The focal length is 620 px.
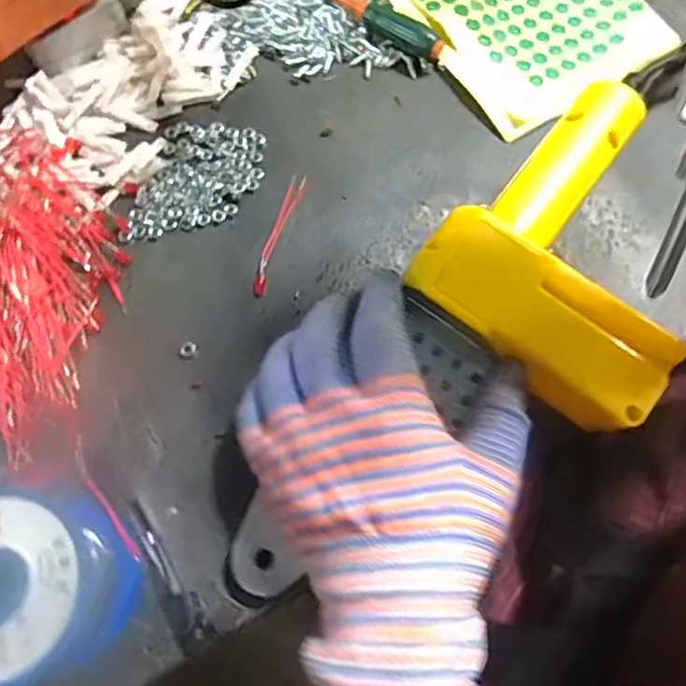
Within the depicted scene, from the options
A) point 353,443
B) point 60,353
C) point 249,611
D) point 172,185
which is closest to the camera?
point 353,443

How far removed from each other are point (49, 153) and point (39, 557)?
21.4cm

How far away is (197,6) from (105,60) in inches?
2.58

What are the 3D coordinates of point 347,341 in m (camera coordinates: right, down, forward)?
(0.002, -0.001, 0.251)

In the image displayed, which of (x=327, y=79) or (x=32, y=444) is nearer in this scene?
(x=32, y=444)

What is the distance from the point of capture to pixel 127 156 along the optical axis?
13.25 inches

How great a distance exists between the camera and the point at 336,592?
0.231 meters

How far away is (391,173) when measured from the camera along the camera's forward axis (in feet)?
1.124

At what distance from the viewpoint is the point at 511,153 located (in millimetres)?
342

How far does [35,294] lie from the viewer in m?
0.306

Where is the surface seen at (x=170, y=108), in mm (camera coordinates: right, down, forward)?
(-98, -134, 347)

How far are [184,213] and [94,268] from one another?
0.176 ft

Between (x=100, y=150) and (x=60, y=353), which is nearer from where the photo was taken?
(x=60, y=353)

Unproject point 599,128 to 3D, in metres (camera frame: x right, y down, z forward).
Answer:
(0.121, -0.101, 0.291)

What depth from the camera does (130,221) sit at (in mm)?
324

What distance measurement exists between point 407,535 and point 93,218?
0.740 feet

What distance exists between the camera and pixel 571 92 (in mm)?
353

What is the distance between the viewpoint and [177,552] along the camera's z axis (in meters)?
0.280

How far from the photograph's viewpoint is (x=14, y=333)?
30.2 cm

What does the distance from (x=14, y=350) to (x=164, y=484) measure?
3.90 inches

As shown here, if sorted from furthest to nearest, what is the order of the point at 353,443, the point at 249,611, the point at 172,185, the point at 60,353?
the point at 172,185, the point at 60,353, the point at 249,611, the point at 353,443

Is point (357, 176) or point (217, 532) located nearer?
point (217, 532)

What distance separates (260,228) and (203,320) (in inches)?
2.30
